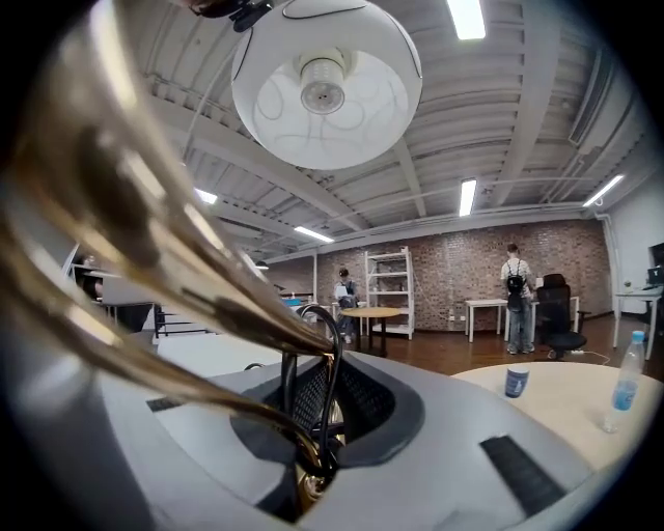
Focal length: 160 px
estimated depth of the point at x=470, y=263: 297.0 cm.
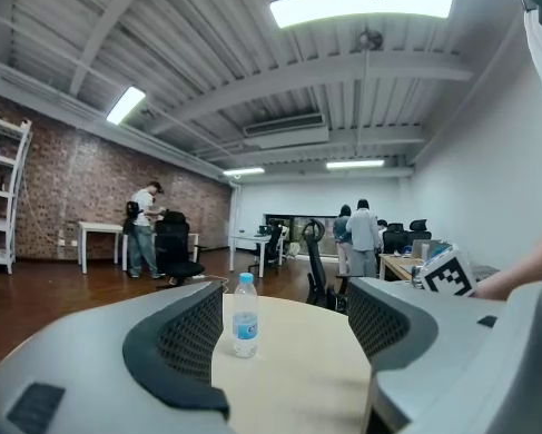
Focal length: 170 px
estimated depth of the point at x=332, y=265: 467.6 cm.
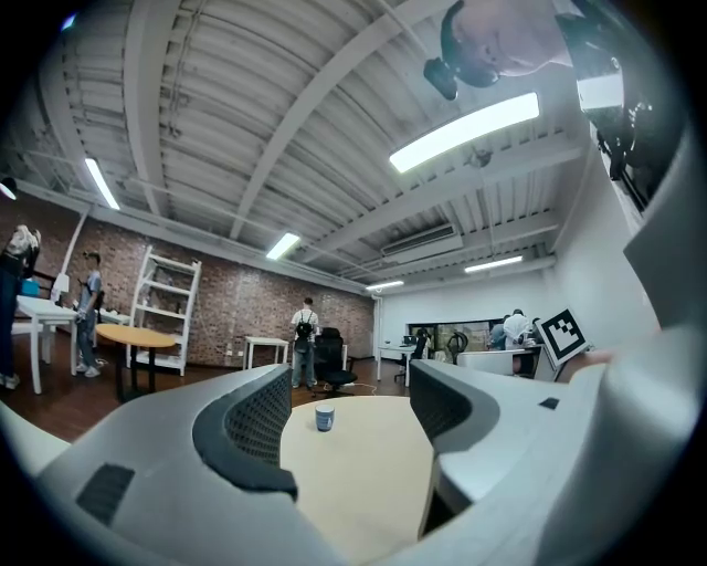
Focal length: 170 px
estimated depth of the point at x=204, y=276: 292.6 cm.
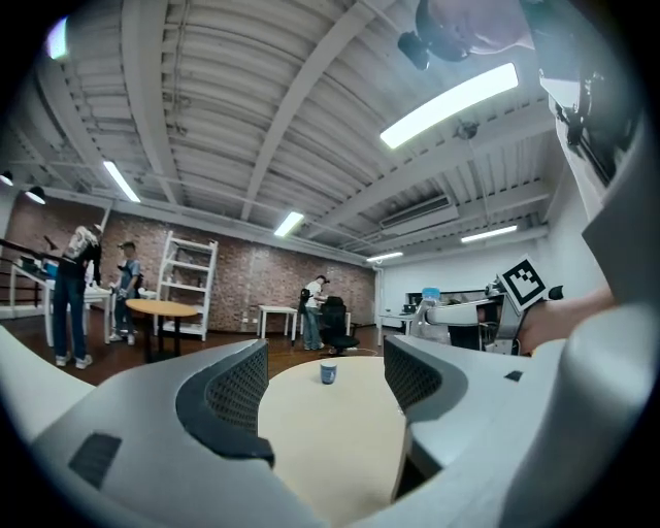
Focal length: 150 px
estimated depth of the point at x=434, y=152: 155.8 cm.
